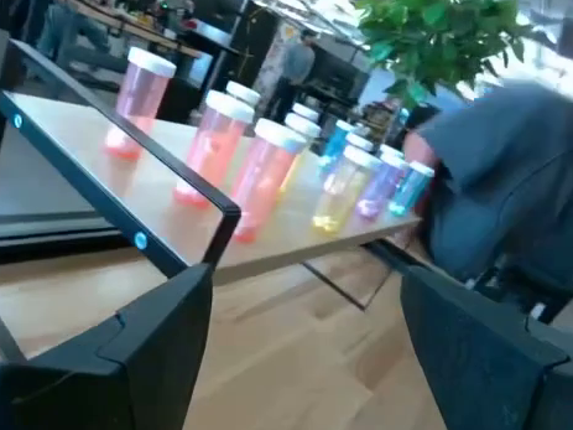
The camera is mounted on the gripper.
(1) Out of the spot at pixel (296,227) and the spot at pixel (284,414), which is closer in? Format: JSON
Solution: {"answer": "spot at pixel (296,227)"}
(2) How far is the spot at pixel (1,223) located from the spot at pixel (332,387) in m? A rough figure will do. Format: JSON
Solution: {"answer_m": 1.84}
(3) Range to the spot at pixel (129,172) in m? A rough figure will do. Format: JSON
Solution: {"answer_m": 0.23}
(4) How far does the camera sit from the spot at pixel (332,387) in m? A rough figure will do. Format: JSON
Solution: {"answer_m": 0.38}
